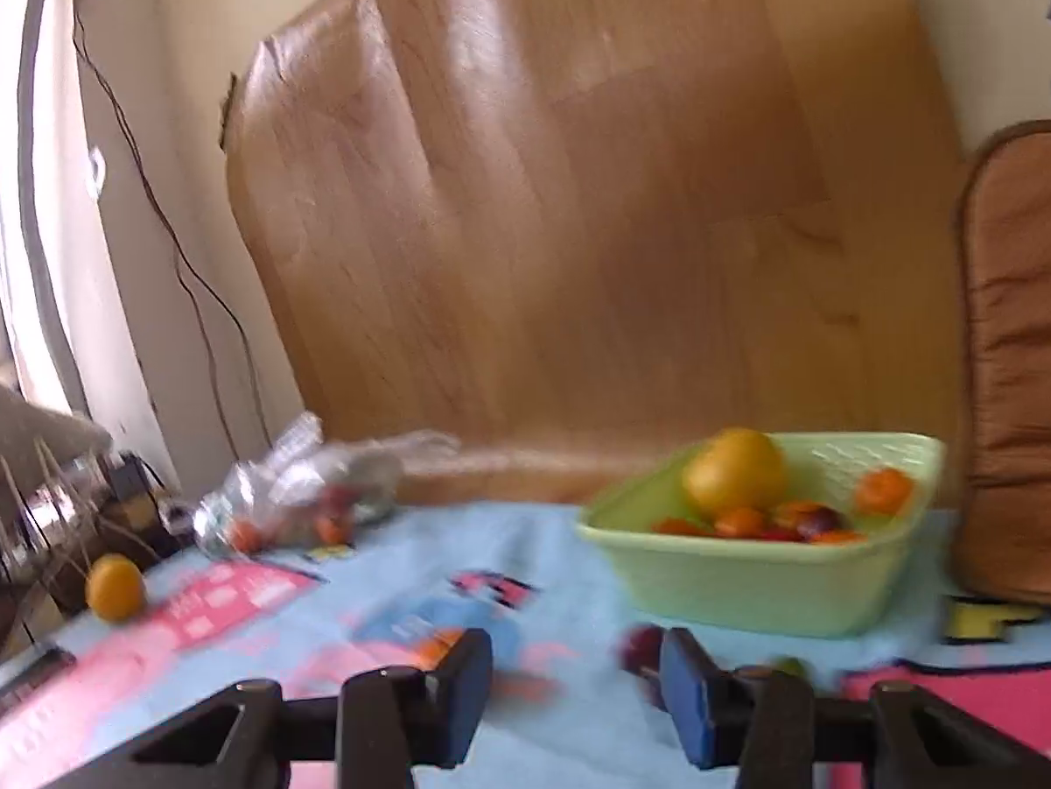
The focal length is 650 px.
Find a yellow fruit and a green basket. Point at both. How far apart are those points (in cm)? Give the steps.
Yellow fruit: pixel (741, 470), depth ≈ 37.2 cm
Green basket: pixel (751, 585), depth ≈ 27.9 cm
Offset in the image plane ≈ 5.7 cm
Depth offset = 37.2 - 27.9 = 9.3 cm
Distance = sqrt(offset in the image plane^2 + depth offset^2) = sqrt(5.7^2 + 9.3^2) = 10.9 cm
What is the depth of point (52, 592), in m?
0.64
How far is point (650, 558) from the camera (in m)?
0.31
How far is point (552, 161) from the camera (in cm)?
44.6
